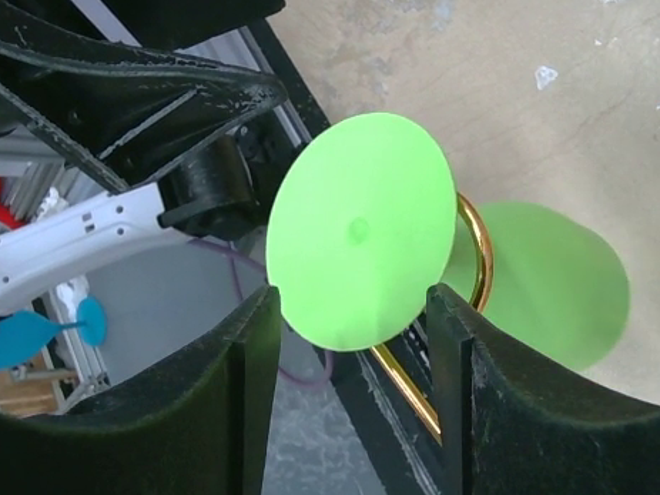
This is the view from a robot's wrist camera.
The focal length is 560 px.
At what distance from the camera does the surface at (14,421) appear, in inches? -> 1.6 inches from the camera.
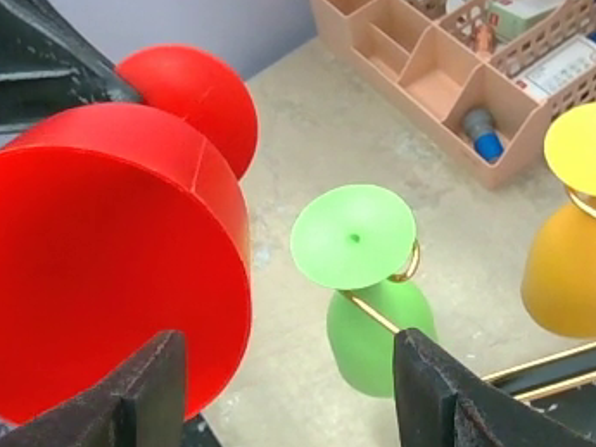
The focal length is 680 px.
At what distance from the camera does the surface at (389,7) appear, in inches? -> 31.9 inches from the camera.
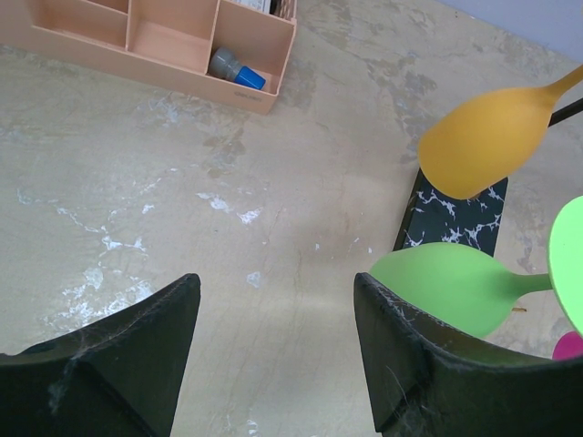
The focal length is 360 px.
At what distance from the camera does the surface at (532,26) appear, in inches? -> 26.3 inches from the camera.
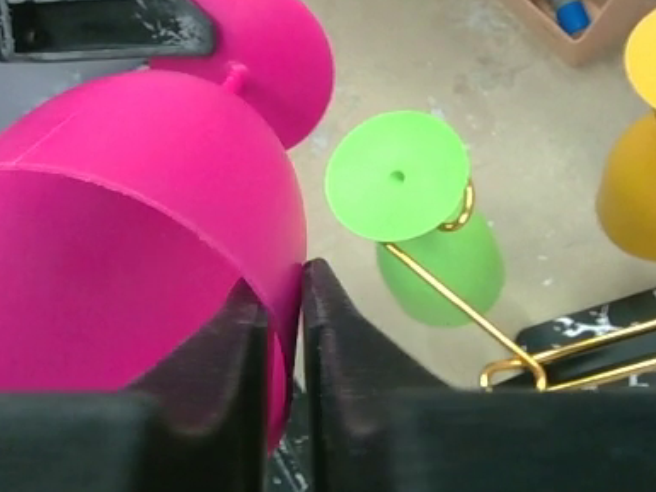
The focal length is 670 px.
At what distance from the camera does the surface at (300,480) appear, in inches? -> 23.1 inches from the camera.
